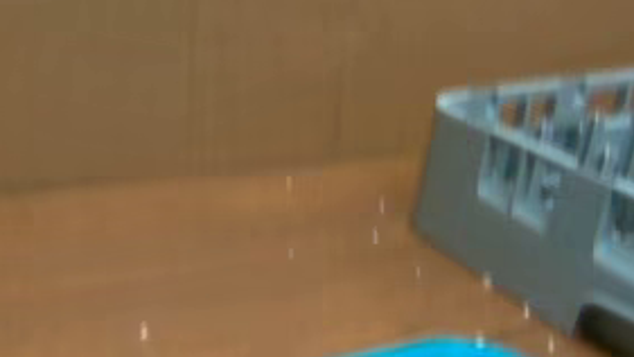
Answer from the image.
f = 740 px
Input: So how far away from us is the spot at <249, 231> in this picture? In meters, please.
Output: Roughly 0.583 m from the viewpoint.
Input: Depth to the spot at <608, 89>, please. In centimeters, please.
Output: Maybe 69.1 cm.
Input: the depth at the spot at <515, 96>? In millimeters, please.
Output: Somewhere near 622 mm.
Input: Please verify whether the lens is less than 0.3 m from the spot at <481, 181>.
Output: no
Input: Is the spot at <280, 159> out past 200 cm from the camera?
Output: no
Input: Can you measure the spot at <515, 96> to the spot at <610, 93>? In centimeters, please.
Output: Just about 12.8 cm.
